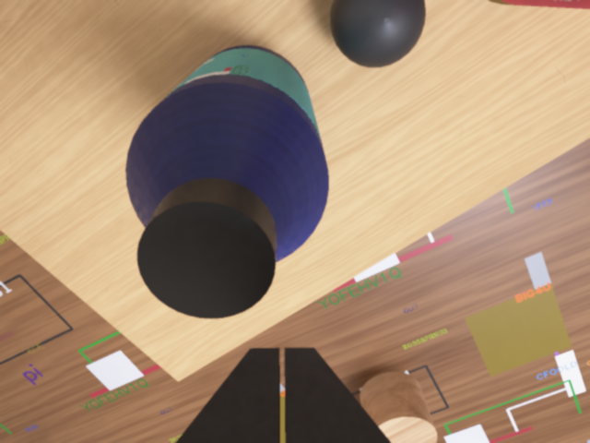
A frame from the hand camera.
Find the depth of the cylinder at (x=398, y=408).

28.3 cm.

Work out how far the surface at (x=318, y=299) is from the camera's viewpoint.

28.1 cm.

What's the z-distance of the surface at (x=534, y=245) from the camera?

26.6 cm.

